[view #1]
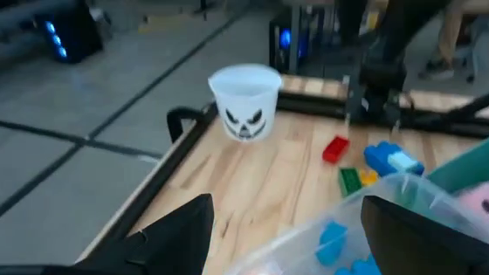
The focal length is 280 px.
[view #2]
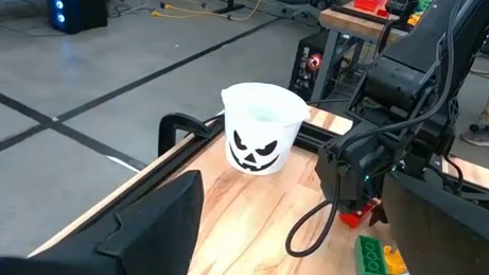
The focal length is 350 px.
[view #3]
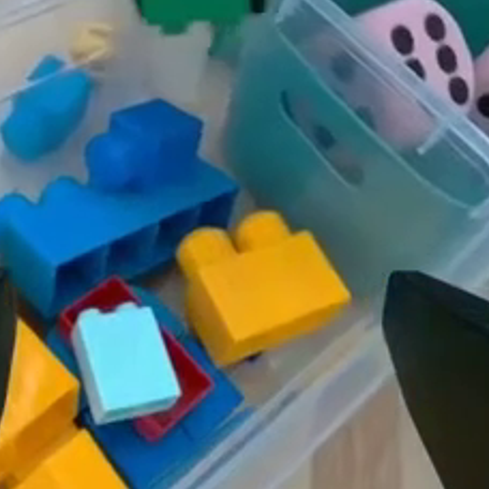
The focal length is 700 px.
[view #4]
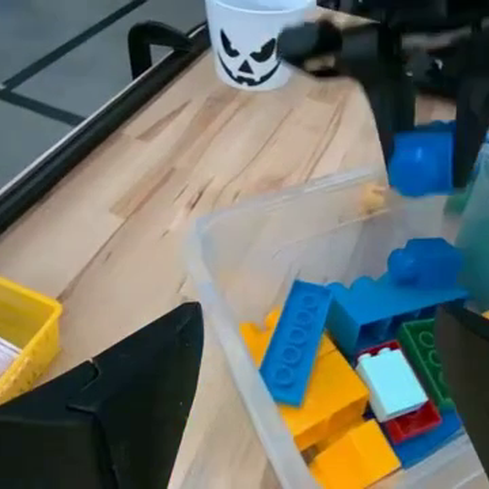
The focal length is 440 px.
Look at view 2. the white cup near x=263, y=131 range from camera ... 22 inches
